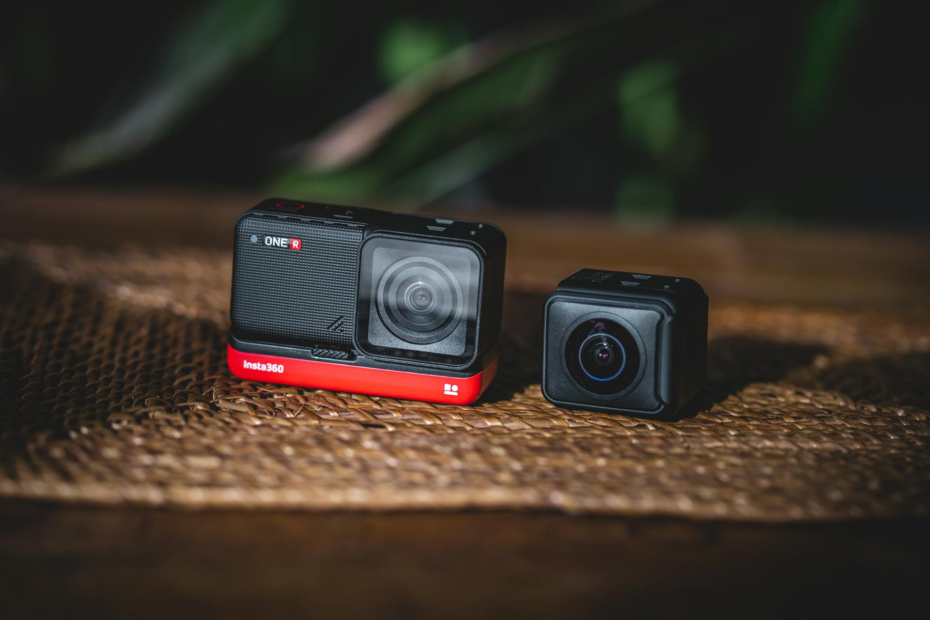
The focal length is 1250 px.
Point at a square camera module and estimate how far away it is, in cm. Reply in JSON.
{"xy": [624, 342], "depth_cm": 32.8}
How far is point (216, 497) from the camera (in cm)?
28.5
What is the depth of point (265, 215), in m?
0.342
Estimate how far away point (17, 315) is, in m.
0.381
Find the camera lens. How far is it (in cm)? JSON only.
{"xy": [419, 299], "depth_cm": 33.9}
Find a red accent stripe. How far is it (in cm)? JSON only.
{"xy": [360, 379], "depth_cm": 34.1}
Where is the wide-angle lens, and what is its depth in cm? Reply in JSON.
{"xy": [603, 356], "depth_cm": 33.2}
